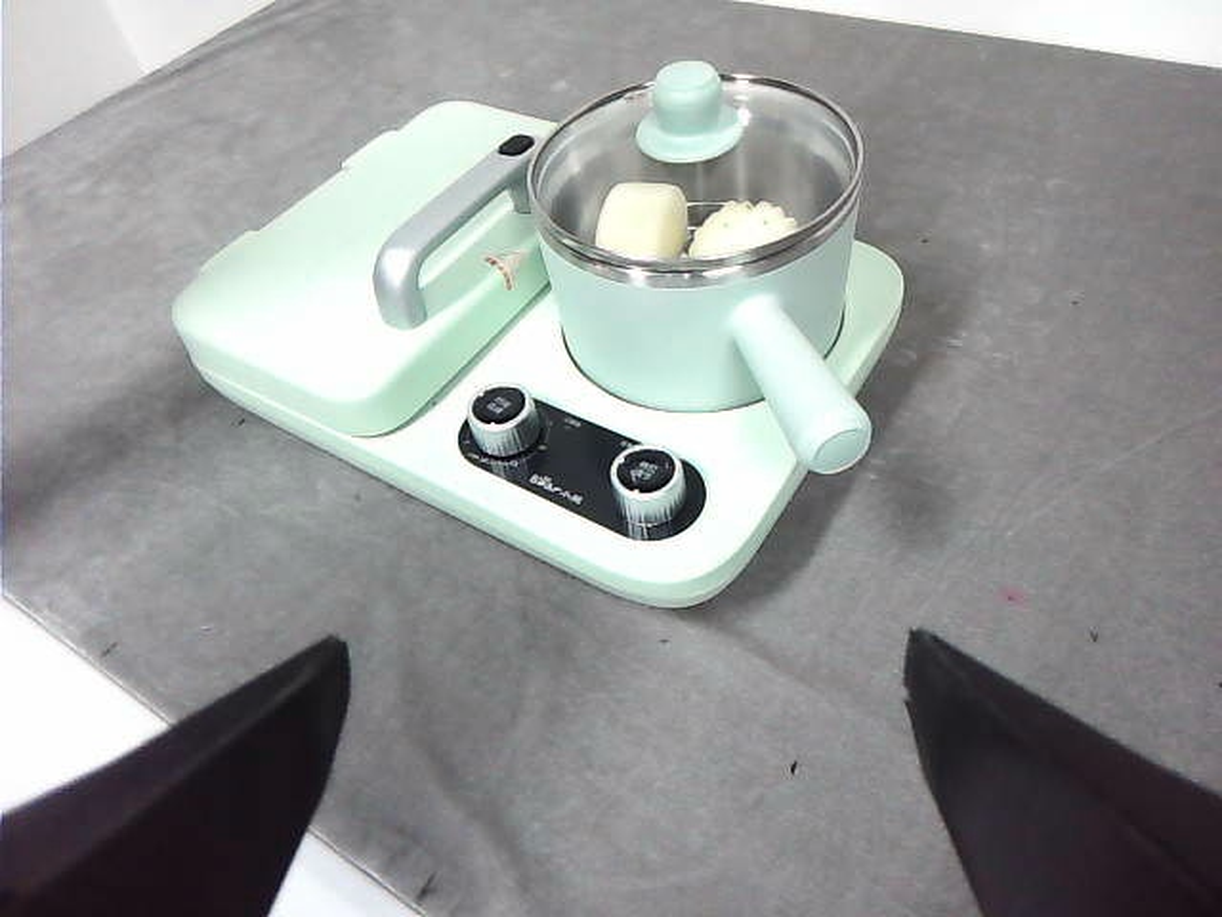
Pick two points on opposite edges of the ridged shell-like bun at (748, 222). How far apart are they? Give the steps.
Real size ~ 4.8 cm
Edge pixels: (690, 242), (784, 211)
Apparent size = sqrt((784 - 690)**2 + (242 - 211)**2) = 99 px
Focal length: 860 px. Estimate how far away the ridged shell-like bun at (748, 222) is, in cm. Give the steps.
Distance = focal length * real size / apparent size = 860 * 4.8 / 99 = 41.7 cm
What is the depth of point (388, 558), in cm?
45.7
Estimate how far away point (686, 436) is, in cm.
41.5
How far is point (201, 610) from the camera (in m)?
0.450
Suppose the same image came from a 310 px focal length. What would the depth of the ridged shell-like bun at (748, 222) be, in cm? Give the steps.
Distance = focal length * real size / apparent size = 310 * 4.8 / 99 = 15.0 cm
